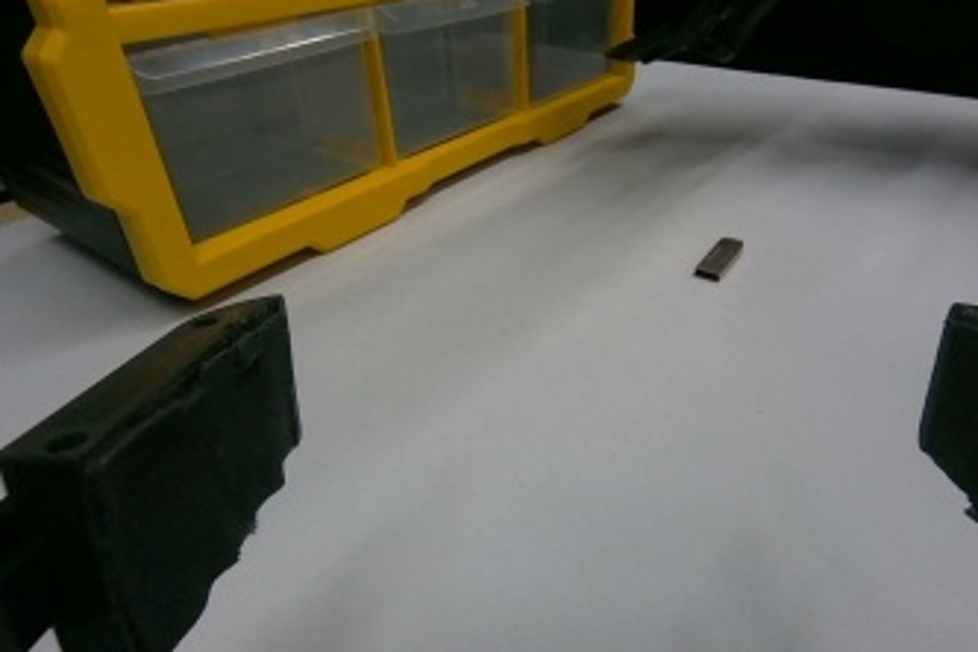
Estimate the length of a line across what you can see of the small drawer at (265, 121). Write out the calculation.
Physical size ~ 7.8 cm
Opposite edges: (248, 34), (283, 207)
Apparent size = sqrt((283 - 248)**2 + (207 - 34)**2) = 177 px
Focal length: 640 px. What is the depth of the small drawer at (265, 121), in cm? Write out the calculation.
Distance = focal length * physical size / apparent size = 640 * 7.8 / 177 = 28.2 cm
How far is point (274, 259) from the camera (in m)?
0.29
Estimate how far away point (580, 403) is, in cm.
22.2
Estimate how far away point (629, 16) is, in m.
0.49
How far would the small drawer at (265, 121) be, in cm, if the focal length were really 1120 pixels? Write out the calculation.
Distance = focal length * physical size / apparent size = 1120 * 7.8 / 177 = 49.4 cm
